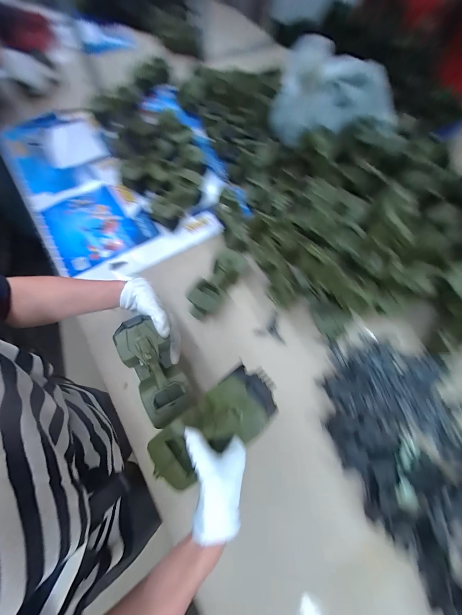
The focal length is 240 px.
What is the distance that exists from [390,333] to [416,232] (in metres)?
0.226

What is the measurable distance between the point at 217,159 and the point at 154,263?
39.9 cm

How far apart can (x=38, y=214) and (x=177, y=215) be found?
38.5 cm

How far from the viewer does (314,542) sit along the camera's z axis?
45.6 centimetres

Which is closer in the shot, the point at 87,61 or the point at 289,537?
the point at 289,537

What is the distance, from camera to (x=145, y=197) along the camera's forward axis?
0.718 m

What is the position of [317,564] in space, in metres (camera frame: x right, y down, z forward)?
(0.156, 0.464, 0.437)

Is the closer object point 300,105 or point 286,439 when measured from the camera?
point 286,439

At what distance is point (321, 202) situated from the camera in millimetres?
584

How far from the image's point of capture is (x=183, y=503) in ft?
1.451

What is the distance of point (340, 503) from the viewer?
1.557ft

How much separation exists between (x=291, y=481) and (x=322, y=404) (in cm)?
17.6

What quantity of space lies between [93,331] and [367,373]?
63.1 centimetres

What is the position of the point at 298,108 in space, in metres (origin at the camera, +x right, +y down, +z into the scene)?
(0.193, -0.568, 0.688)

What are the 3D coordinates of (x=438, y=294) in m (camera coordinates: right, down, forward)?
(0.441, -0.028, 0.515)

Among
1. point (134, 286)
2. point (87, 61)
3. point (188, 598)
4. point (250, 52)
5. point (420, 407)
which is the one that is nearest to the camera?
point (188, 598)

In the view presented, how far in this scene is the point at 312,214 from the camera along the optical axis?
1.802 feet

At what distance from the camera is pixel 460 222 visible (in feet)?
1.728

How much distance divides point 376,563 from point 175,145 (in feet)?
3.503

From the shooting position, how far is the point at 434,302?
0.528m

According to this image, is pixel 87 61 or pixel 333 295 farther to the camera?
pixel 87 61

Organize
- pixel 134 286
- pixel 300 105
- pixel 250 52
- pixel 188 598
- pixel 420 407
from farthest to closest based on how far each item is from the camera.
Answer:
pixel 250 52
pixel 300 105
pixel 420 407
pixel 134 286
pixel 188 598

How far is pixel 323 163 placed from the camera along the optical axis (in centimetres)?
59.2
